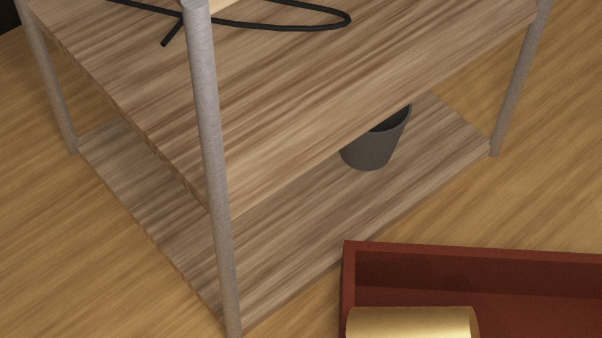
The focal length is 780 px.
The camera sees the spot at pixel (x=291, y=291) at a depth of 79.9cm.
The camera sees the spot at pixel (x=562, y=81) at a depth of 100.7cm.
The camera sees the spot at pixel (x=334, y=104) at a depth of 66.7cm.
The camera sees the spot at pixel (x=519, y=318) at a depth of 79.8cm.
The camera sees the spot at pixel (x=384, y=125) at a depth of 90.8cm.
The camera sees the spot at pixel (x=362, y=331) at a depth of 68.3cm.
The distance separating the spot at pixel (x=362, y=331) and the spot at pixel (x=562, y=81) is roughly 50.1cm.
